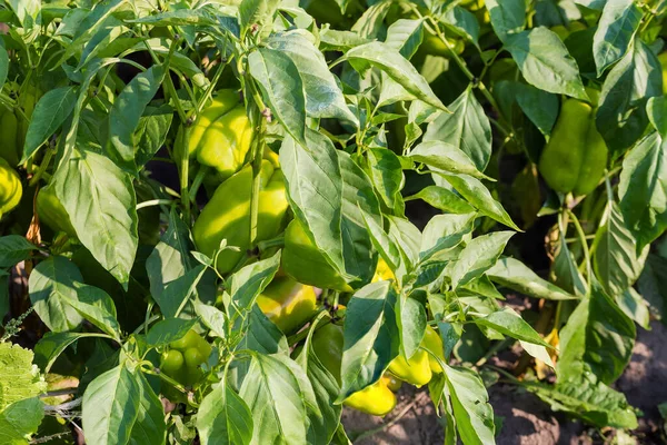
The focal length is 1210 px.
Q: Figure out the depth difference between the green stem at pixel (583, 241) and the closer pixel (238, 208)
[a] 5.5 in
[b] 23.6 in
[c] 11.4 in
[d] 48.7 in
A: c
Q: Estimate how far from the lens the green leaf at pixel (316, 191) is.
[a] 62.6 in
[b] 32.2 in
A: b
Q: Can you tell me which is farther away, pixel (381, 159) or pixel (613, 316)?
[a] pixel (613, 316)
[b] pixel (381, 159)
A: a
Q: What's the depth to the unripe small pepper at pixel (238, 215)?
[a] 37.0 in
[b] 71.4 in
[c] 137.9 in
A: a
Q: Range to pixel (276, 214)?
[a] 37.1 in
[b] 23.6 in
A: a
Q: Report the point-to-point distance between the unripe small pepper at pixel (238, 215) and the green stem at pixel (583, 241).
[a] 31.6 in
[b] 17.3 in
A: b
